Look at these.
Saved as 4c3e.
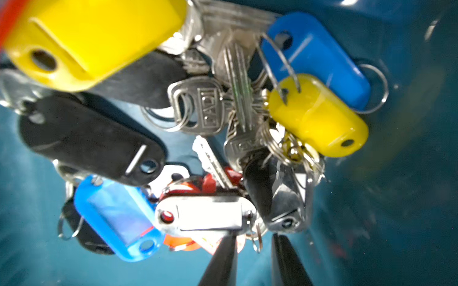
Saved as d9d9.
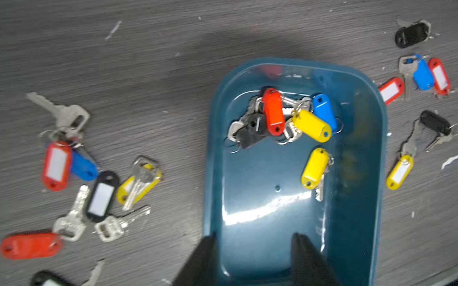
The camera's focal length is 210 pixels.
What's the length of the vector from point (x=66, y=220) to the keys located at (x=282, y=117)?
23.5 cm.
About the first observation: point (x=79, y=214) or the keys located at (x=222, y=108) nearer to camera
The keys located at (x=222, y=108).
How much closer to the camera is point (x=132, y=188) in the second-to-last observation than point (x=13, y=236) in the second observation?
12.2 cm.
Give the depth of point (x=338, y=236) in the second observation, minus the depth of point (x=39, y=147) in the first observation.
15.5 cm.
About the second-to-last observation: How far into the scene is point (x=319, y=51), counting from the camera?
6.7 cm.
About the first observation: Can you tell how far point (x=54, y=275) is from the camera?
14.1 cm.
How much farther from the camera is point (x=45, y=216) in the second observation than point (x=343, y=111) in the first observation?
14.8 cm.
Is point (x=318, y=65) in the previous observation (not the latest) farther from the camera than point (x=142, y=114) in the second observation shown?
No.
